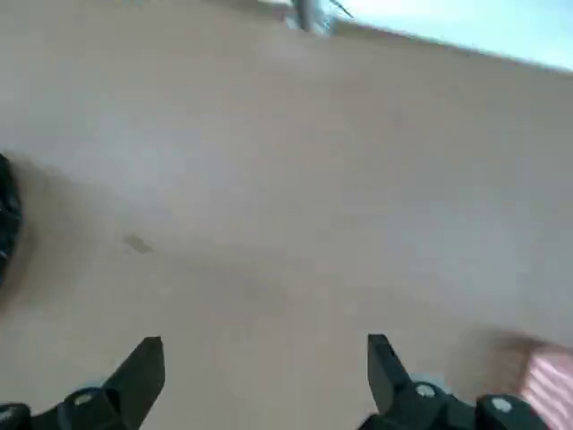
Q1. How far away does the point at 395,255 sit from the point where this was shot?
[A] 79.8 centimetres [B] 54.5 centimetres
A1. B

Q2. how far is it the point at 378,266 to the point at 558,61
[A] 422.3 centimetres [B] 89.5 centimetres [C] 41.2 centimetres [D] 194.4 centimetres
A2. C

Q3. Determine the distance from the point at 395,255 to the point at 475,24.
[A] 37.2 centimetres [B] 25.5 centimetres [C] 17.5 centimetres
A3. A

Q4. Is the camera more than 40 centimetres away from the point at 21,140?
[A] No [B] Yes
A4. B

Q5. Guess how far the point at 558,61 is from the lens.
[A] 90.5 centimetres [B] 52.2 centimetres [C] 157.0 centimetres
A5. B

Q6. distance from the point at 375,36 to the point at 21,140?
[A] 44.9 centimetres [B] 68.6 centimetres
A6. B

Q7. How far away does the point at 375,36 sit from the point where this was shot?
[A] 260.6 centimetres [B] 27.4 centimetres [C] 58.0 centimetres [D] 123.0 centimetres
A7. C

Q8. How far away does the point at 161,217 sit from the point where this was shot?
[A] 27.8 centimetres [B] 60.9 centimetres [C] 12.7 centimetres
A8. B

